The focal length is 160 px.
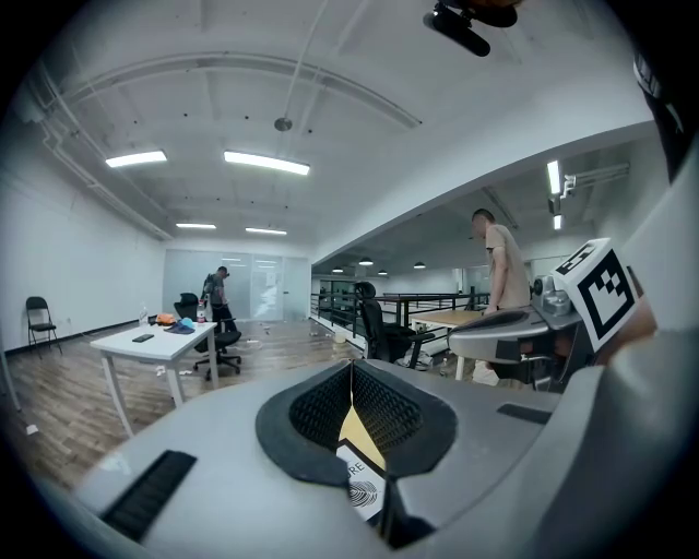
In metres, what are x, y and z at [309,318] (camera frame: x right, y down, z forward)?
(-1.588, 1.492, 6.109)

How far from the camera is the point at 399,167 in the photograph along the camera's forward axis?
86.34 inches

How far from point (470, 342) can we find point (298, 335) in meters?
4.100

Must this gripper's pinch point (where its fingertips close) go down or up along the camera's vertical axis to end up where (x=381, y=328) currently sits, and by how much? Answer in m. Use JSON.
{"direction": "down", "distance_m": 0.358}

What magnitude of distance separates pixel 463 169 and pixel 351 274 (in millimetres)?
5213

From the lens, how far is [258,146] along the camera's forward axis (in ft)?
7.712

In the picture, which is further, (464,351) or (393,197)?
(393,197)

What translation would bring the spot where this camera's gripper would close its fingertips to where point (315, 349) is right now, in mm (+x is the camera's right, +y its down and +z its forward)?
(-683, 1271, 2801)

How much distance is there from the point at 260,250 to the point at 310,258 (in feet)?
6.309

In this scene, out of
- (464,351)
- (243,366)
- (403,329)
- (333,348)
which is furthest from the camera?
(333,348)

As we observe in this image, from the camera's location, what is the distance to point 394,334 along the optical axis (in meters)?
1.431

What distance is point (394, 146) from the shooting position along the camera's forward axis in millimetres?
2233

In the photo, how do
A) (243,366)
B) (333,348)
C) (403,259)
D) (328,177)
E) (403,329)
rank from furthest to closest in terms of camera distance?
(403,259)
(328,177)
(333,348)
(243,366)
(403,329)

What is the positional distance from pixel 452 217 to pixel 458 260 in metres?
1.756

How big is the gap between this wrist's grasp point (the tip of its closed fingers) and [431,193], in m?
2.154

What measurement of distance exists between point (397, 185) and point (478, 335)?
2.643m

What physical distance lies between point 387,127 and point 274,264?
535.0 centimetres

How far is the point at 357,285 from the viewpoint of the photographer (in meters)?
1.408

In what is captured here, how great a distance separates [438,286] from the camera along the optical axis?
6.314 m

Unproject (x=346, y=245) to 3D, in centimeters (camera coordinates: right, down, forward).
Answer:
(-10.3, -79.6, 377.0)

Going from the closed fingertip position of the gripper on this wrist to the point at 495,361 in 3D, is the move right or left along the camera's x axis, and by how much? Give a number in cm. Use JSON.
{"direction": "right", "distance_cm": 13.1}

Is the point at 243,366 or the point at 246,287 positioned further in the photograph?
the point at 246,287

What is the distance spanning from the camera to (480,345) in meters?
0.134

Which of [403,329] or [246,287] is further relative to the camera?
[246,287]

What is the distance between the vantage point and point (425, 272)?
6608mm

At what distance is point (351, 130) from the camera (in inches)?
85.88

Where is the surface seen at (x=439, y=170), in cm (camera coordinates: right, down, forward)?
(103.9, -128.0, 160.0)
